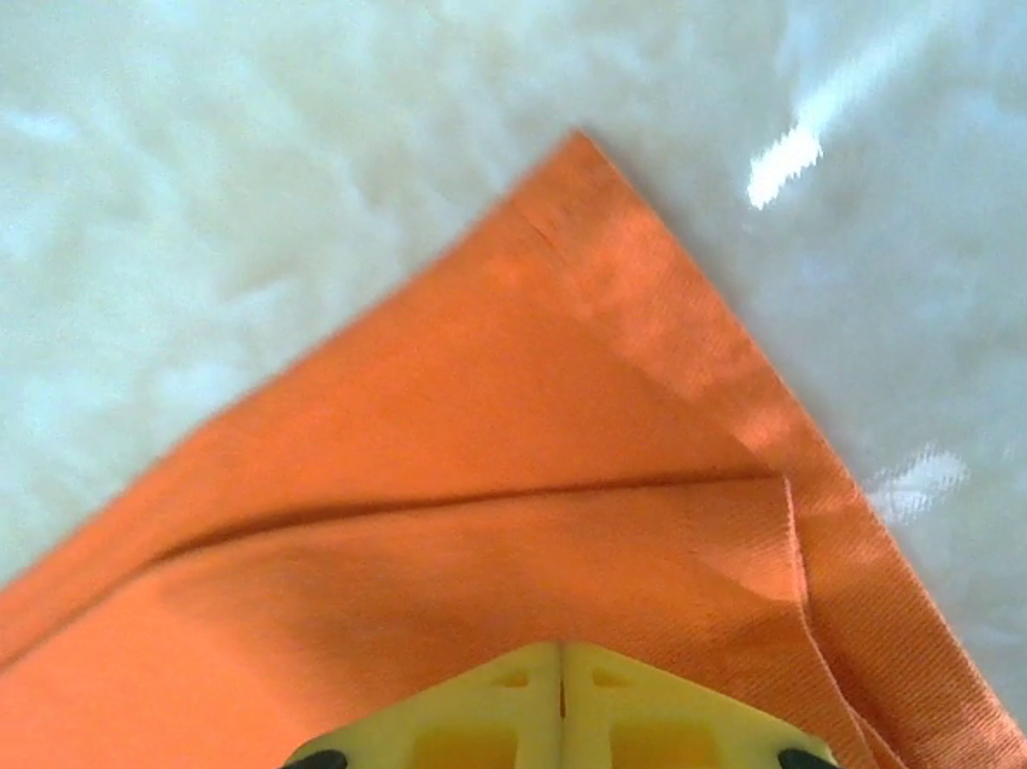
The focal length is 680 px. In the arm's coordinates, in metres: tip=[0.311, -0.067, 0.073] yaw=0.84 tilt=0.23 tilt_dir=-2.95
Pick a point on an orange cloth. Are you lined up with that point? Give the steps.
Orange cloth: at (547, 448)
Spot straight below the gripper: (607, 493)
Gap right in the picture ≈ -0.014 m
Gap up in the picture ≈ 0.010 m
Picture right, in the arm's axes = (cos(yaw), sin(yaw)) = (cos(0.84), sin(0.84)) = (0.667, 0.745)
Picture up, in the arm's axes = (-sin(yaw), cos(yaw)) = (-0.745, 0.667)
Move = gap right × picture right + gap up × picture up = -0.014 × (0.667, 0.745) + 0.010 × (-0.745, 0.667) = (-0.017, -0.004) m
Target = tip + move = (0.311, -0.067) + (-0.017, -0.004) = (0.294, -0.071) m
Length of the move = √((-0.017)² + (-0.004)²) = 0.017 m
Lined up (within 0.02 m)? 0.017 < 0.02, so yes
